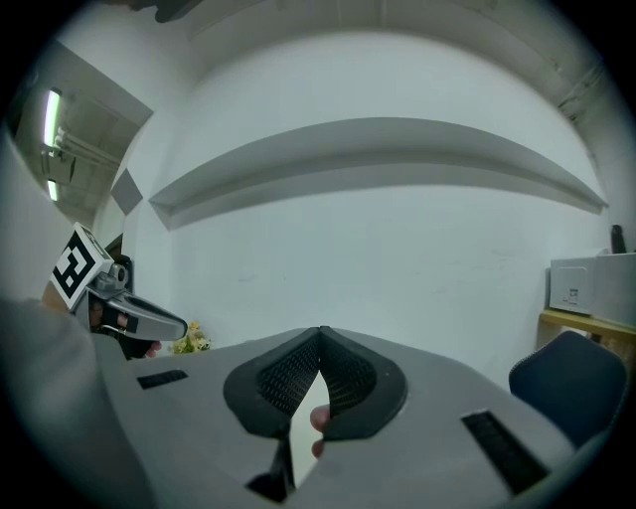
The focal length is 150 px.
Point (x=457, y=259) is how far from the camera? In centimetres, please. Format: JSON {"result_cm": 39.8}
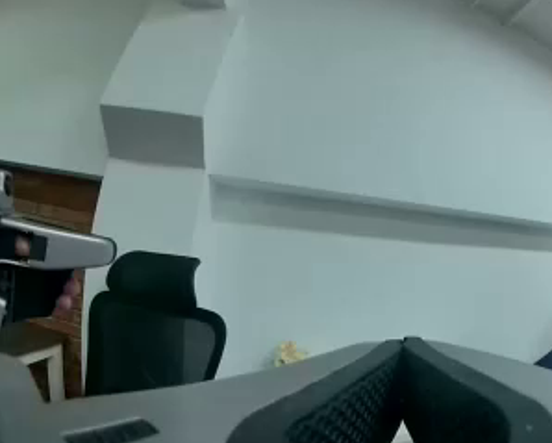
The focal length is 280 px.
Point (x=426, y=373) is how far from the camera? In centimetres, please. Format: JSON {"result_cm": 8.2}
